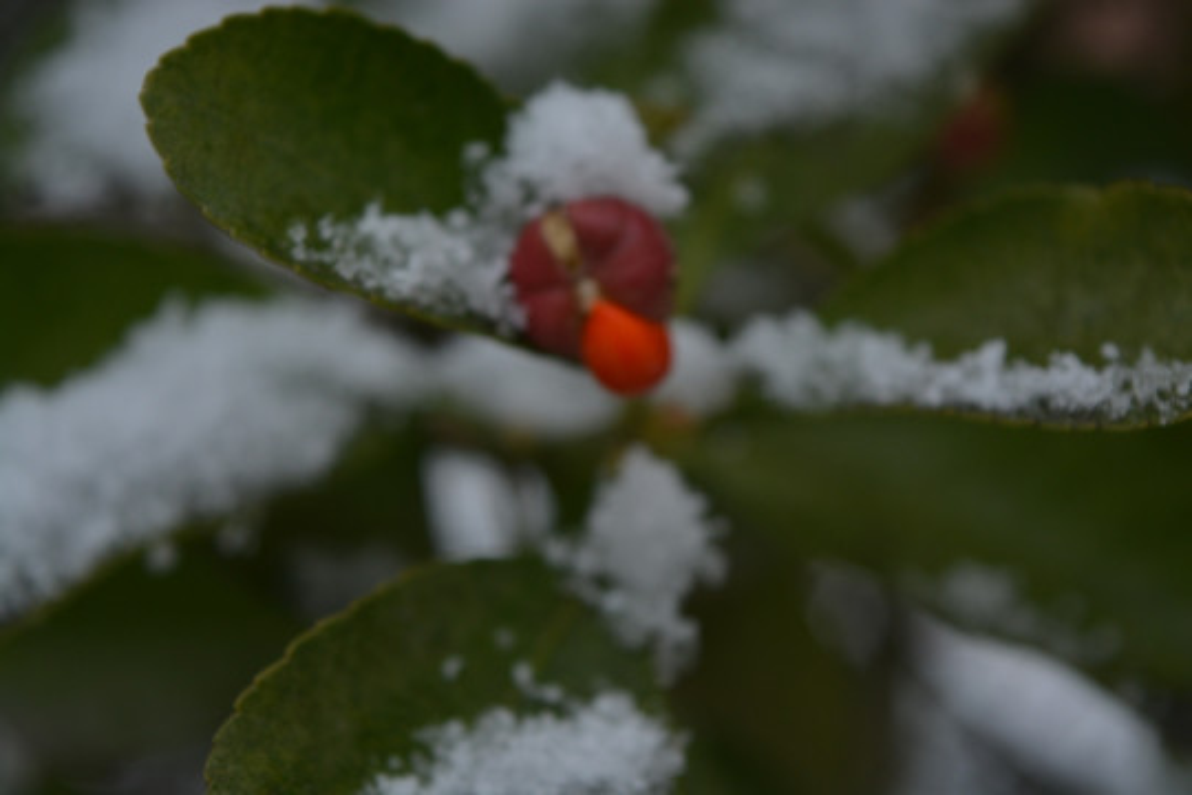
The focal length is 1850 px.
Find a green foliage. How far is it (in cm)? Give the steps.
Pixel: (314, 124)
Edge pixels: (151, 124), (504, 120)
Span in pixels = sqrt((504 - 151)^2 + (124 - 120)^2) = 353 px
Physical span ≈ 1.5 cm
Distance from the camera = focal length * physical span / span in pixels = 1850 * 1.5 / 353 = 7.9 cm
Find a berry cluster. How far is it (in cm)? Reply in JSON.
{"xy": [599, 290], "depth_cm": 8.0}
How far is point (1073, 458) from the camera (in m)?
0.104
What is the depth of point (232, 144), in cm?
7.6
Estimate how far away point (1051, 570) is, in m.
0.104
